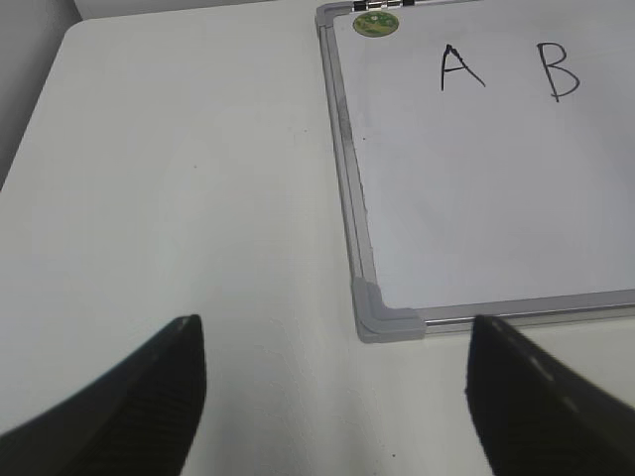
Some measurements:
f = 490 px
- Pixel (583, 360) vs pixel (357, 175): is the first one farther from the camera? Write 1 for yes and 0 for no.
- 0
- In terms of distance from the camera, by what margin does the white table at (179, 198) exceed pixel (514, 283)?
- 8.3 centimeters.
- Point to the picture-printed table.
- Not in the image.
